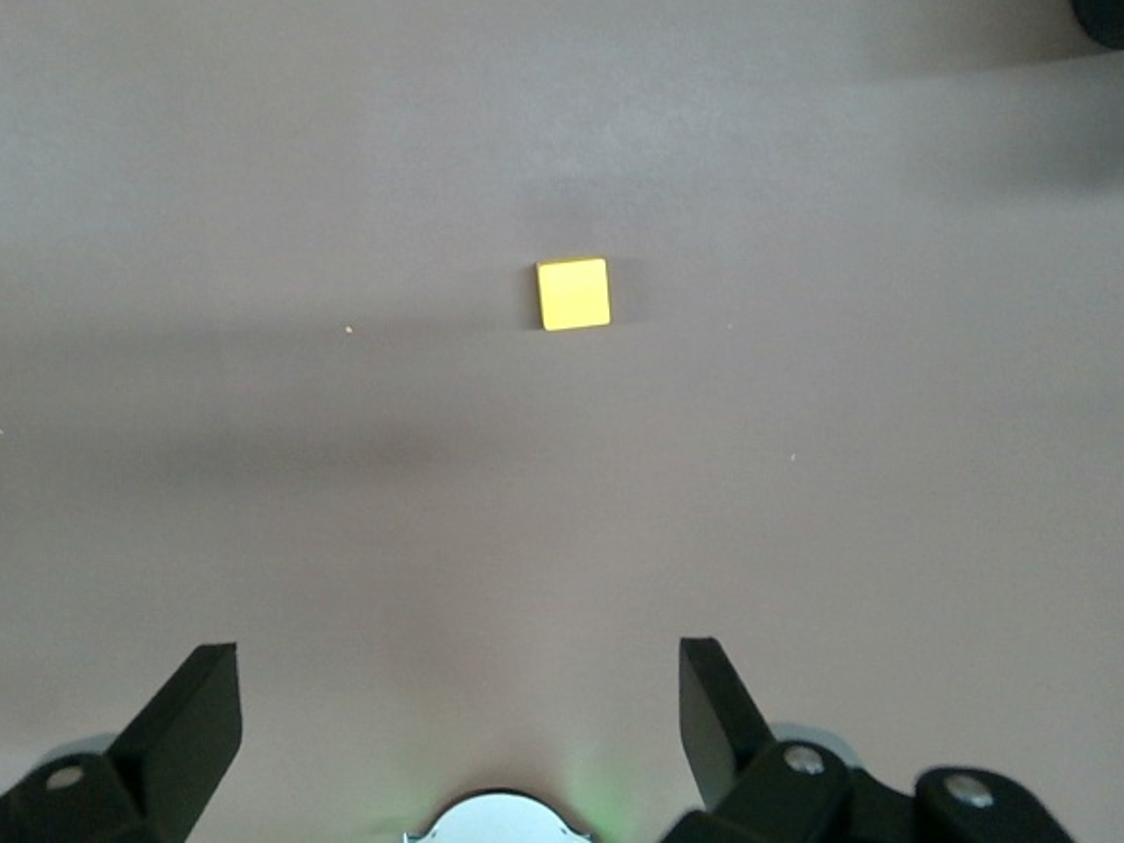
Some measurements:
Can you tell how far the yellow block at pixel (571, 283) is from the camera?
56.1 cm from the camera.
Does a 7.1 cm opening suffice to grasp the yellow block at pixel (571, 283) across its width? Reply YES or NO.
YES
